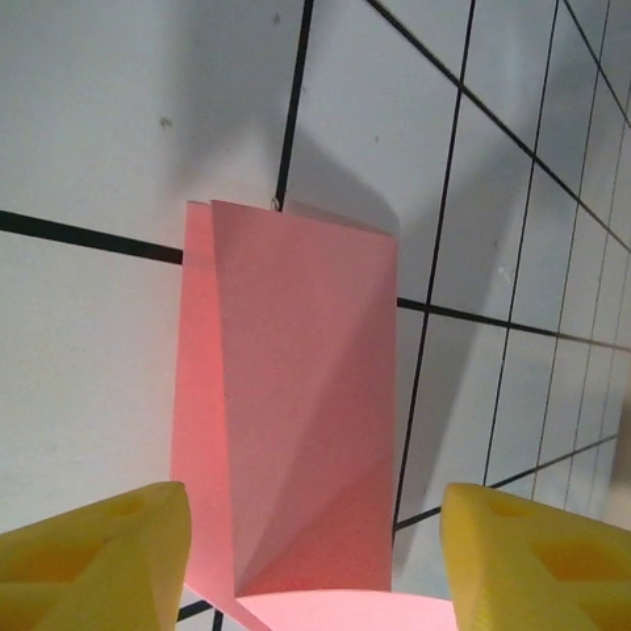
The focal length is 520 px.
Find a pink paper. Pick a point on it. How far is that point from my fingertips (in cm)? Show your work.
Where the fingertips would meet: at (313, 507), depth ≈ 9.4 cm
Pink paper: at (285, 368), depth ≈ 14.8 cm
Forward = object depth − fingertip depth = 14.8 − 9.4 = 5.4 cm
Right of the fingertips ≈ -0.7 cm
Down from the fingertips ≈ -2.0 cm
Straight-line distance = √(forward² + right² + down²) = √(5.4² + (-0.7)² + (-2.0)²) = 5.8 cm
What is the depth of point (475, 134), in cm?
24.6
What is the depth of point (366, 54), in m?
0.179
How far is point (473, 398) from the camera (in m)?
0.281
